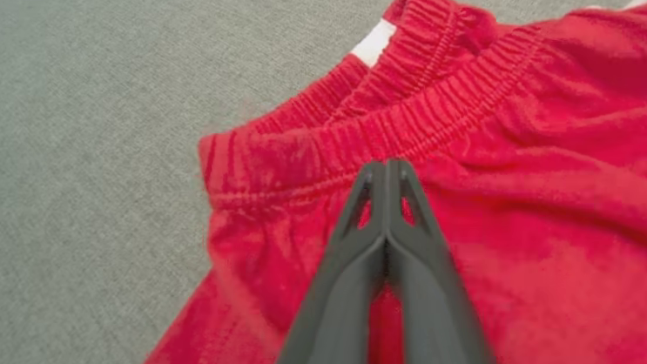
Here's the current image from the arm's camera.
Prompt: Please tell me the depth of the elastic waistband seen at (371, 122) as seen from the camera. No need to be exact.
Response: The camera is 5 in from the elastic waistband seen at (371, 122).

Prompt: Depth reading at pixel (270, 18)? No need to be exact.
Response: Pixel (270, 18) sits about 9 in away.

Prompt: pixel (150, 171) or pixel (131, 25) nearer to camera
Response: Pixel (150, 171) sits closer.

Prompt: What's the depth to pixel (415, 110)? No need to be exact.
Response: Looks like 5 in.

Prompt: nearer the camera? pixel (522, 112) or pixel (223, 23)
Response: I'd say pixel (522, 112).

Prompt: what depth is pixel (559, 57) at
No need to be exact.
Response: About 5 in.

